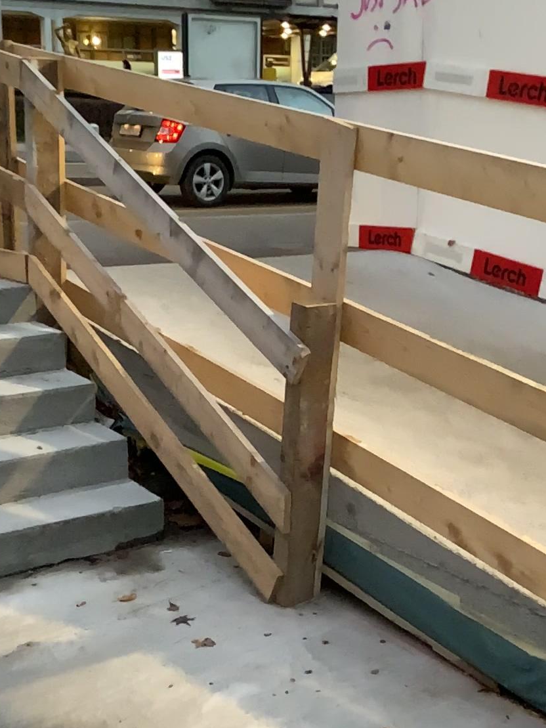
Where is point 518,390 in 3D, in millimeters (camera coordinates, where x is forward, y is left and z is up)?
(2626, -609, -65)

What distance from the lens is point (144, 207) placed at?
3680mm

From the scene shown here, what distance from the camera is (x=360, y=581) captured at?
328 cm

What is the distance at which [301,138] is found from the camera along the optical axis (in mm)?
3187

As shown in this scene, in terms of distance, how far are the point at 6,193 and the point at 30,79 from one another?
1.85 feet

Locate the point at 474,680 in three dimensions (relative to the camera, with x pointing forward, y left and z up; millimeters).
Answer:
(2888, -554, -874)

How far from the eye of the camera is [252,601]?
340 centimetres

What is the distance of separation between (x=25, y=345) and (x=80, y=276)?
1.36 ft

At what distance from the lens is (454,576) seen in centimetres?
295

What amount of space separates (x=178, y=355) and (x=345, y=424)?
66 cm

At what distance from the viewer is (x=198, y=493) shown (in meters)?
3.68

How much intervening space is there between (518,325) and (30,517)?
2.55 m

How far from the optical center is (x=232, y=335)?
447cm

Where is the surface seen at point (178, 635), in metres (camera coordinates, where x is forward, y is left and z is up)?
(3.18, 0.29, -0.83)

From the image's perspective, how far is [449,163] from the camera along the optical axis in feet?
9.06

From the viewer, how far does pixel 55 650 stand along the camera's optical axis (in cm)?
307
